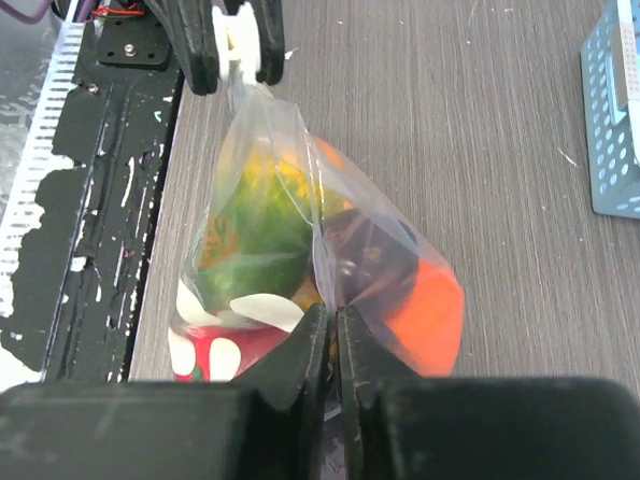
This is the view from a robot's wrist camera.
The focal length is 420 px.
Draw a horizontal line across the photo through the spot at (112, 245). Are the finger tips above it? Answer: No
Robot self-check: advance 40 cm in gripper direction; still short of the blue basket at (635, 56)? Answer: No
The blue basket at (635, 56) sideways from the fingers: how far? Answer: Right: 236 mm
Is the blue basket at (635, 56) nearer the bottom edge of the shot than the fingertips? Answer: No
